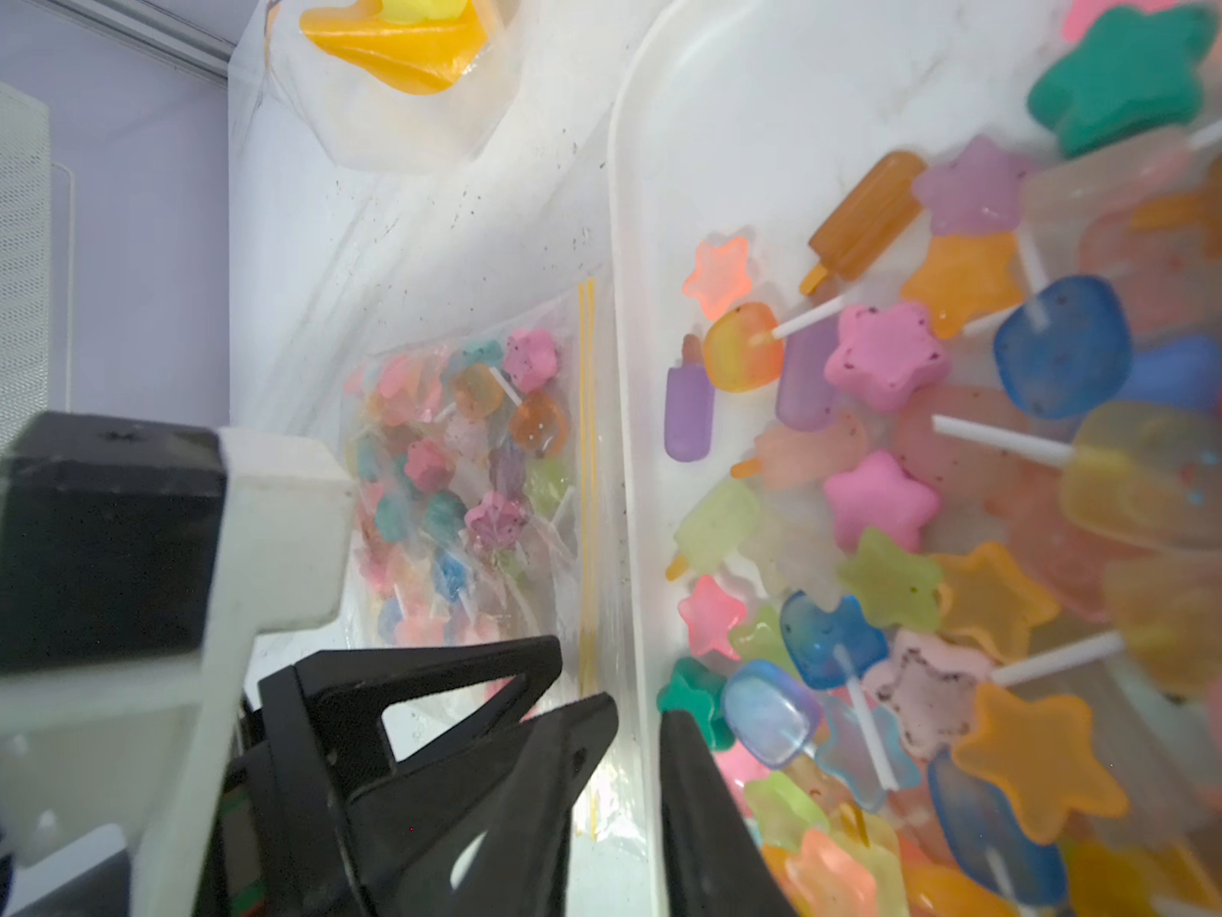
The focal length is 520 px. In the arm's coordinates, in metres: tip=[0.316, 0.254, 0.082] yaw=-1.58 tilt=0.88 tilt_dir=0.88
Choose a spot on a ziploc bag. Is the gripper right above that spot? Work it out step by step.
Ziploc bag: at (483, 428)
Spot straight below the gripper: (747, 665)
Gap right in the image ≈ -0.124 m
Gap up in the image ≈ 0.064 m
Image right, in the arm's axes = (cos(yaw), sin(yaw)) = (cos(-1.58), sin(-1.58)) = (-0.009, -1.000)
Image up, in the arm's axes = (-sin(yaw), cos(yaw)) = (1.000, -0.009)
Move = gap right * image right + gap up * image up = -0.124 * (-0.009, -1.000) + 0.064 * (1.000, -0.009) = (0.065, 0.123) m
Target = tip + move = (0.316, 0.254) + (0.065, 0.123) = (0.381, 0.377) m
Distance to move = sqrt(0.065^2 + 0.123^2) = 0.139 m
Lined up (within 0.02 m)? 0.139 >= 0.02, so no
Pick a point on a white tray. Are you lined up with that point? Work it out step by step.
White tray: at (767, 97)
Spot straight below the gripper: (747, 665)
Gap right in the image ≈ 0.004 m
Gap up in the image ≈ 0.143 m
Image right, in the arm's axes = (cos(yaw), sin(yaw)) = (cos(-1.58), sin(-1.58)) = (-0.009, -1.000)
Image up, in the arm's axes = (-sin(yaw), cos(yaw)) = (1.000, -0.009)
Move = gap right * image right + gap up * image up = 0.004 * (-0.009, -1.000) + 0.143 * (1.000, -0.009) = (0.143, -0.005) m
Target = tip + move = (0.316, 0.254) + (0.143, -0.005) = (0.459, 0.249) m
Distance to move = sqrt(0.143^2 + (-0.005)^2) = 0.143 m
Lined up (within 0.02 m)? 0.143 >= 0.02, so no
